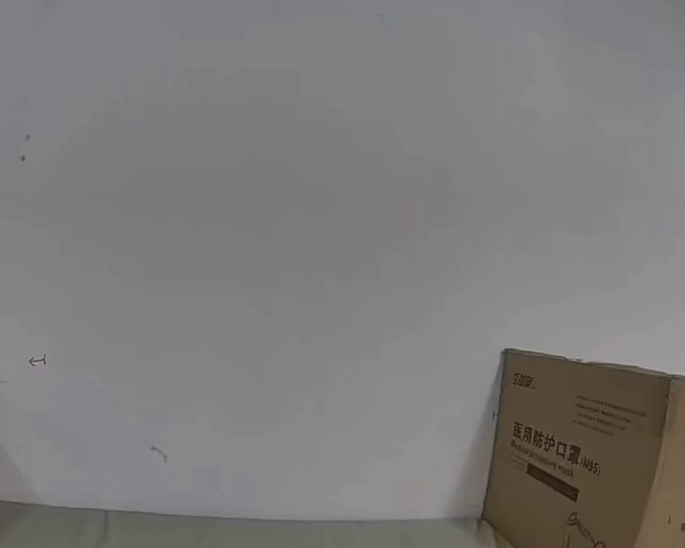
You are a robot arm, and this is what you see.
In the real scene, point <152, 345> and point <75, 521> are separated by 49 cm, point to point.
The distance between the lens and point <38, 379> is 102 cm.
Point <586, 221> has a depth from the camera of 142 cm.
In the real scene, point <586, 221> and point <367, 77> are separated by 79 cm, point to point.
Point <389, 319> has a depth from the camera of 124 cm.
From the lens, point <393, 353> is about 123 cm away.
